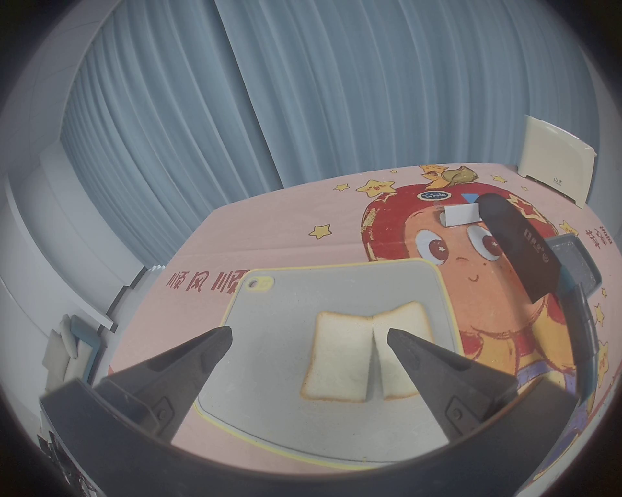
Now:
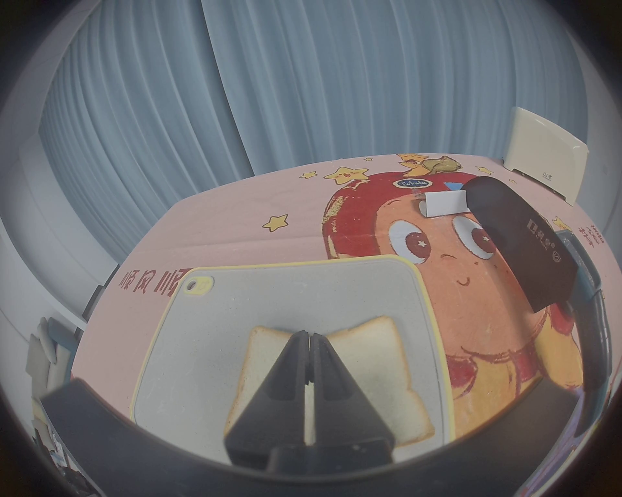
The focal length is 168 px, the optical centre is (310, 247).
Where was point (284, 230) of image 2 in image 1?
[329, 238]
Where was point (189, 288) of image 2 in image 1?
[250, 286]
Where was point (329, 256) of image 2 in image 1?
[370, 259]
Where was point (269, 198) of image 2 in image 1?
[309, 209]
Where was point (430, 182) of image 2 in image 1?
[449, 194]
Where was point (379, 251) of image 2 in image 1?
[408, 255]
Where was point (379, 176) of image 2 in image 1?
[404, 188]
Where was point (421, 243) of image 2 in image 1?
[441, 248]
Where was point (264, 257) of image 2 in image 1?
[316, 260]
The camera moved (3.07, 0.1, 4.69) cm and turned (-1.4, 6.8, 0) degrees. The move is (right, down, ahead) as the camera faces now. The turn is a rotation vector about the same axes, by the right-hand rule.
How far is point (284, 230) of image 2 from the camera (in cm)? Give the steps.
Same point in image 1: (329, 238)
Lens distortion: small
With the camera's turn undone = (329, 238) rotated by (1.4, -6.8, 0) degrees = (309, 234)
Disparity in x = 309 - 284 = 25 px
Pixels from centre = 309 - 310 = -1 px
Depth = (focal length × move right - pixels from centre × move ahead) / disparity = (168 × 3.07 - (-1) × 4.69) / 25 = (515.76 - (-4.69)) / 25 = 520.45 / 25 = 20.8 cm
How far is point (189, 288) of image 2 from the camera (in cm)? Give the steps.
Same point in image 1: (250, 286)
Lens distortion: too large to triangulate
Estimated depth ≈ 16.7 cm
